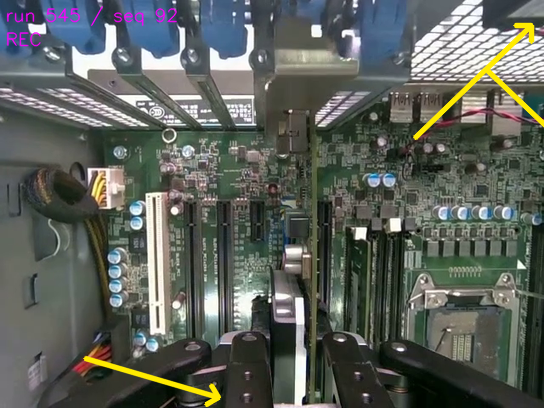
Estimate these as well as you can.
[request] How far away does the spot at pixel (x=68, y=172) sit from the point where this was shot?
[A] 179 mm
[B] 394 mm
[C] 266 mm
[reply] A
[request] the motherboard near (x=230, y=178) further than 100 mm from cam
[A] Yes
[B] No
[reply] A
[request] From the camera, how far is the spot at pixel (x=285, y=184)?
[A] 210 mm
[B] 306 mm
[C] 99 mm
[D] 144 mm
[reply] A
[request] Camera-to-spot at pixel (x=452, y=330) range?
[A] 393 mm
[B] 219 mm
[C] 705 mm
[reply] B
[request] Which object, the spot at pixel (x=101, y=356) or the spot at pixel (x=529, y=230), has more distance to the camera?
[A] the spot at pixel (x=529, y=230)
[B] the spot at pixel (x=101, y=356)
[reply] A
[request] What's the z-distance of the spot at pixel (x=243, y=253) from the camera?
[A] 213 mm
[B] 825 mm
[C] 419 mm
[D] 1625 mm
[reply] A
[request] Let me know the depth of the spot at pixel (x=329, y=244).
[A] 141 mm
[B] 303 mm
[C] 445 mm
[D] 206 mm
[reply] D
